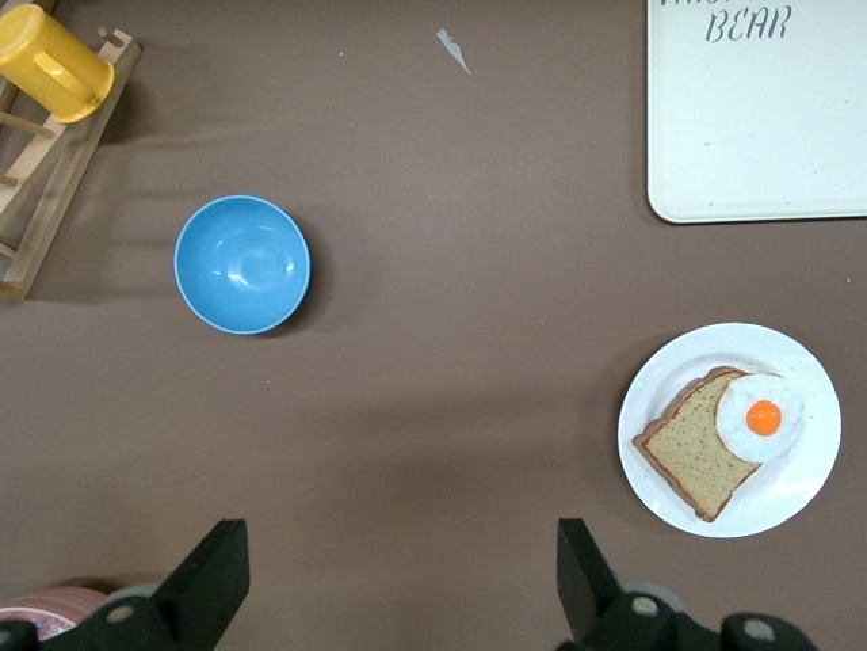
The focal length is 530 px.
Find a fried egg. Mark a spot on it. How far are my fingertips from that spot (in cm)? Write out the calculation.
Where the fingertips would meet: at (404, 530), depth: about 16.4 cm
Fried egg: at (760, 407), depth: about 51.8 cm
Ahead = object depth - fingertip depth = 51.8 - 16.4 = 35.4 cm
Right of the fingertips: about 33.2 cm
Down from the fingertips: about 1.3 cm
Distance = sqrt(ahead^2 + right^2 + down^2) = sqrt(35.4^2 + 33.2^2 + 1.3^2) = 48.5 cm
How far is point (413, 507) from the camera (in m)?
0.575
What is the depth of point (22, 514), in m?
0.593
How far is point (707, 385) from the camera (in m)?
0.529
